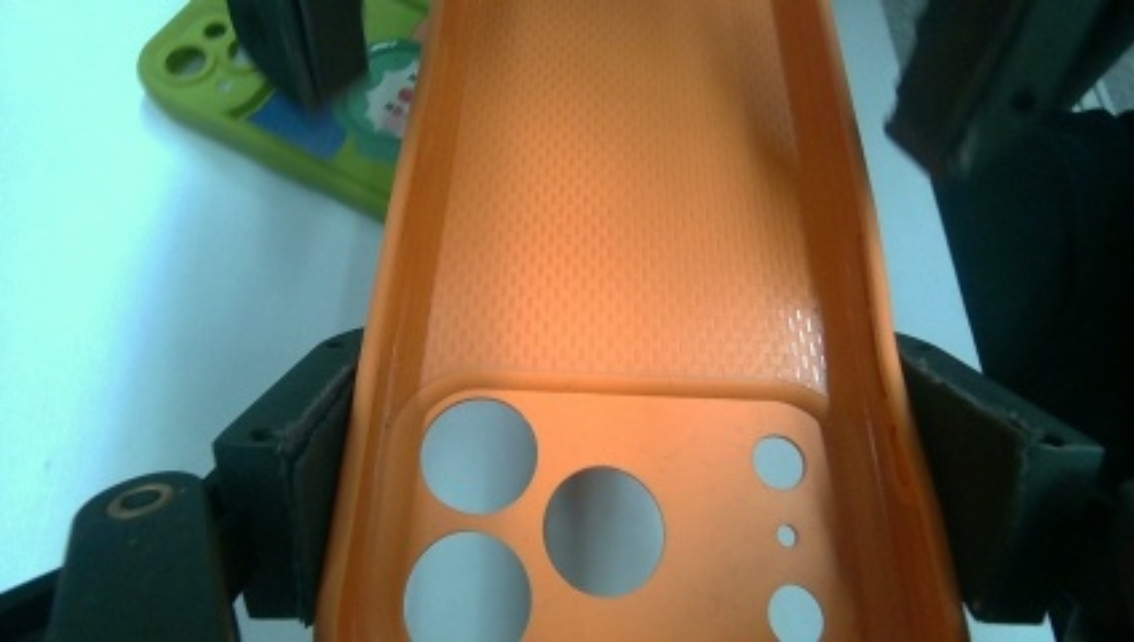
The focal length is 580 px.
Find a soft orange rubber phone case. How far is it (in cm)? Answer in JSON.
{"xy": [629, 268], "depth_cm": 9.1}
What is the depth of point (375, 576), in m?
0.072
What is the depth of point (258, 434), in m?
0.063
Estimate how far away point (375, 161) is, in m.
0.170
